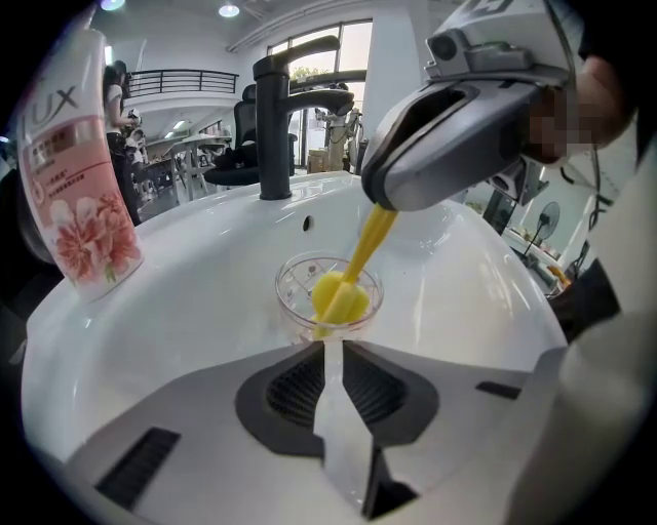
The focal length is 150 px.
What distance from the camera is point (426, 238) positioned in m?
0.30

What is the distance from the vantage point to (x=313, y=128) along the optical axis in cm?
321.5

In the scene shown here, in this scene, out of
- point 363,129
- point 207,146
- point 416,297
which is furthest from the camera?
point 363,129

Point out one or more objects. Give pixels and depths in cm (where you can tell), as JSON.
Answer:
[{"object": "white sink basin", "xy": [185, 309]}, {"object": "yellow brush", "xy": [341, 296], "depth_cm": 9.3}, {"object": "small clear round cup", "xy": [292, 291]}]

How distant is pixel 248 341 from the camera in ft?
0.39

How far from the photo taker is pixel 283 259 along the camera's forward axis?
0.550 ft

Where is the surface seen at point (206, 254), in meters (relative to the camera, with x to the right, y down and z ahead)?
(-0.093, -0.006, 0.098)

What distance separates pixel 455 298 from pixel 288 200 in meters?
0.28

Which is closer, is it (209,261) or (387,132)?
(387,132)

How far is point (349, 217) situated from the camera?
291 mm

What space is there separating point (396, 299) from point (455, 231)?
7.59 inches

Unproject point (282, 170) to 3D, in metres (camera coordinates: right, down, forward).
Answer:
(-0.060, -0.117, 0.175)

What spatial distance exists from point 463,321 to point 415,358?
0.18 metres

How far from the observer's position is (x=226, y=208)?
0.15 metres

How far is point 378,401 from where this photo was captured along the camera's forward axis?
6.0 centimetres

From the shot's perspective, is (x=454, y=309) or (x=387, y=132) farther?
(x=454, y=309)

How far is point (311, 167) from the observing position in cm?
300.6

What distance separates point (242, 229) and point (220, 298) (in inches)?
2.50
